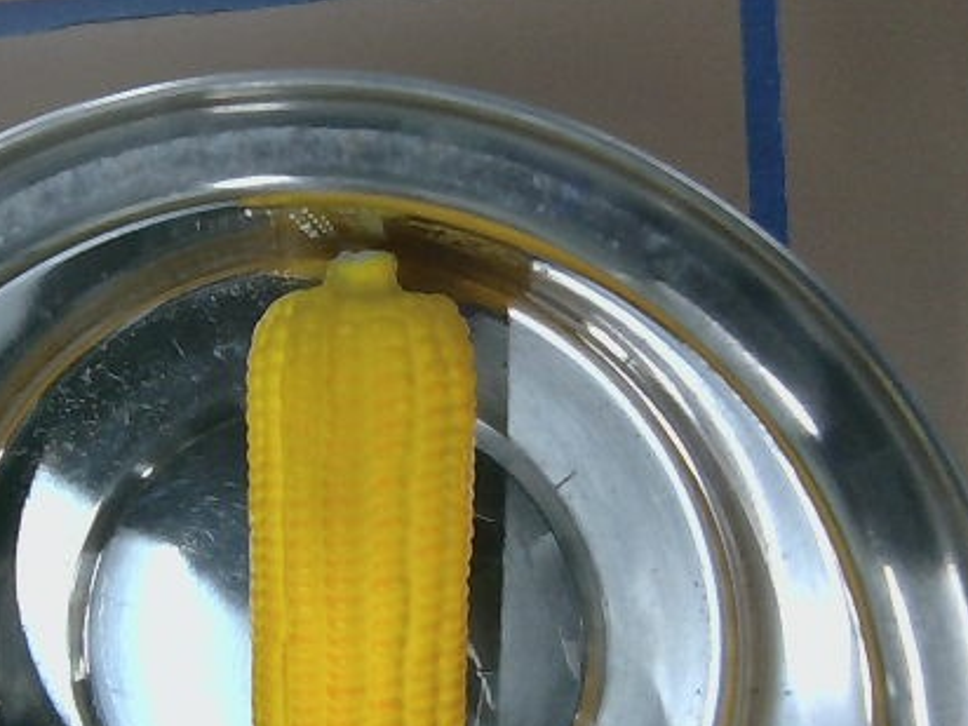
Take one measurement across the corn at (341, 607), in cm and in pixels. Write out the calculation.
Real span ≈ 4.6 cm
Edge pixels: (252, 607), (466, 607)
Span in the image = 466 - 252 = 214 px
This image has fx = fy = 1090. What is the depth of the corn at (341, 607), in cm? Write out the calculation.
Distance from the camera = focal length × real span / span in the image = 1090 × 4.6 / 214 = 23.4 cm
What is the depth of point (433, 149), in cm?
18.1
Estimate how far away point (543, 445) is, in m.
0.268
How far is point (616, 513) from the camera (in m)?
0.265
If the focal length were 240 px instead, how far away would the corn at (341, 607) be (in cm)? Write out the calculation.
Distance from the camera = focal length × real span / span in the image = 240 × 4.6 / 214 = 5.2 cm
